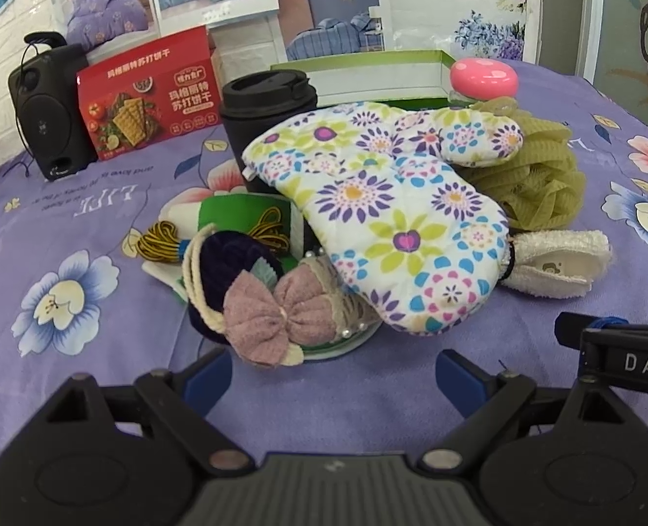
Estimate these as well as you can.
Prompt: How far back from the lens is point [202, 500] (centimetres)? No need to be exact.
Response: roughly 5 cm

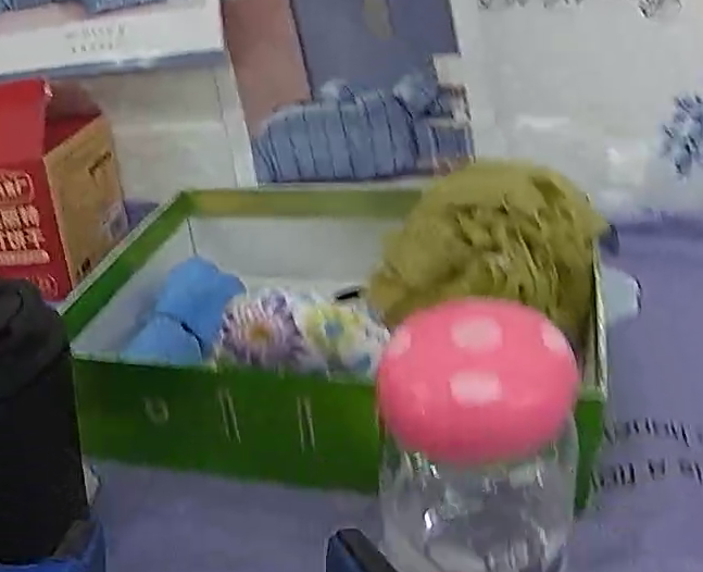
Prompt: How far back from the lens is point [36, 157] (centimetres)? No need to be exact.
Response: roughly 52 cm

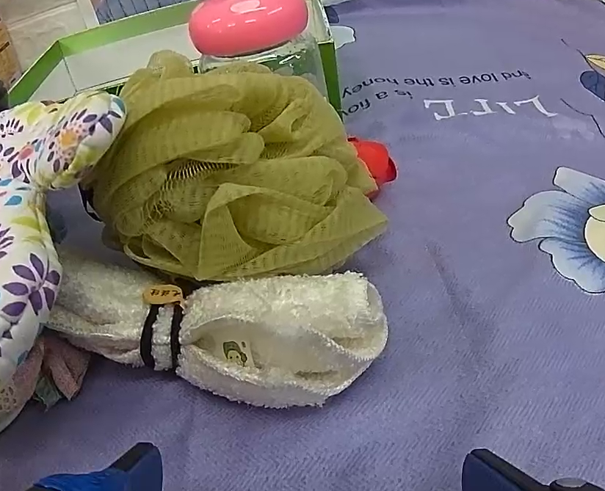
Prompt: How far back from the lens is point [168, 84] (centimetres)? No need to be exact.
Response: roughly 18 cm

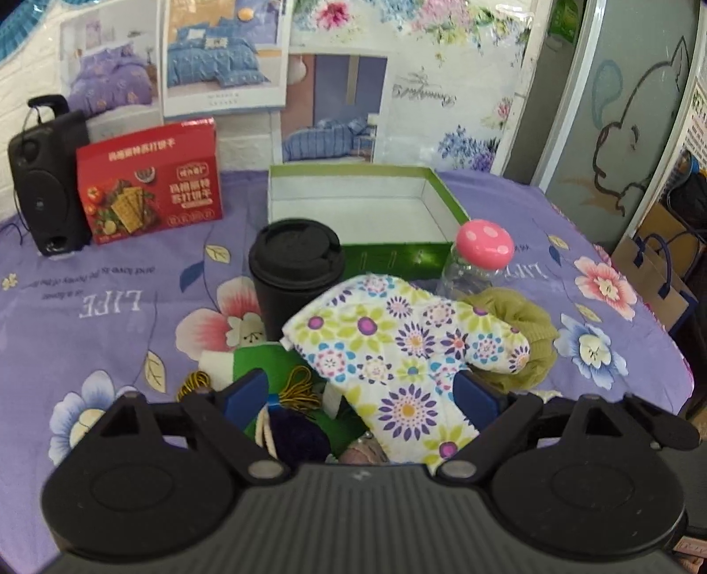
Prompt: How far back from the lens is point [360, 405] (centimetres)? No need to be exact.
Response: roughly 21 cm

